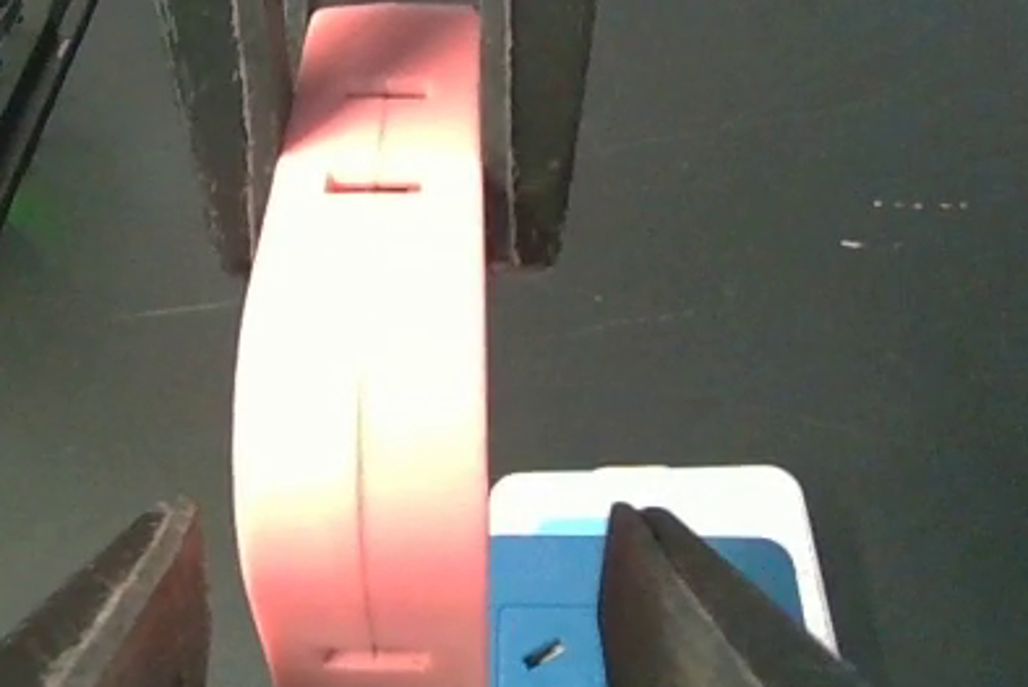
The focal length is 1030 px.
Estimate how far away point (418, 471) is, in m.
0.07
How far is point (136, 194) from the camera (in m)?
0.40
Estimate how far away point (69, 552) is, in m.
0.31
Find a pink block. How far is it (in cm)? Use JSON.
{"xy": [361, 367], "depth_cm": 6.8}
